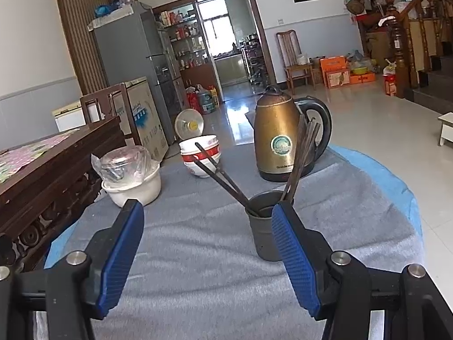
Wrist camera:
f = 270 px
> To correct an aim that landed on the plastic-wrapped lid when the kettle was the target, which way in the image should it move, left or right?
right
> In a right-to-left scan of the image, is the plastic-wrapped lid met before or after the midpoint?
after
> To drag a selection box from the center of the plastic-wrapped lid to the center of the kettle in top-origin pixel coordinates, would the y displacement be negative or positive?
negative
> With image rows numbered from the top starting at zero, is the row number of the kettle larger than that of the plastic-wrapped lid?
no
